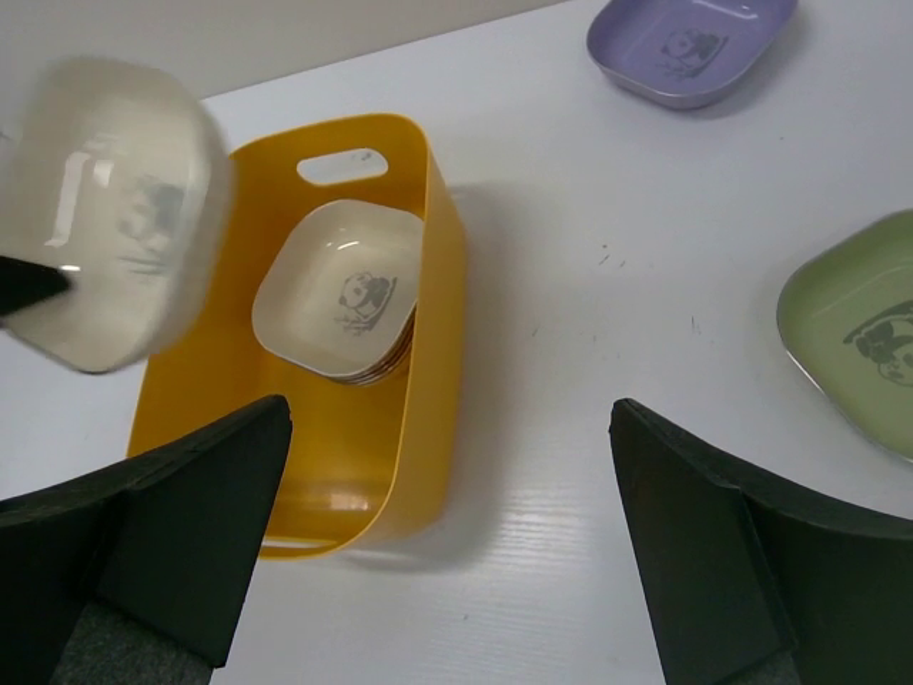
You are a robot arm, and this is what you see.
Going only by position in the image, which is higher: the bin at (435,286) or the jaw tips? In the image, the bin at (435,286) appears higher than the jaw tips.
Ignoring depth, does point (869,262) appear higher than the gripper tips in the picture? Yes.
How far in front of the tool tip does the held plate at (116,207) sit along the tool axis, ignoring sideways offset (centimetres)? 16.1 cm or so.
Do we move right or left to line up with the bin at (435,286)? The bin at (435,286)? left.
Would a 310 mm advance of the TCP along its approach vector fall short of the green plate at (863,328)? no
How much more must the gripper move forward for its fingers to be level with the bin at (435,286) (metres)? Something like 0.188 m.
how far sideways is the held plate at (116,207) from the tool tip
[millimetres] About 184 mm to the left.
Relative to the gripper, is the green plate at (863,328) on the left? no
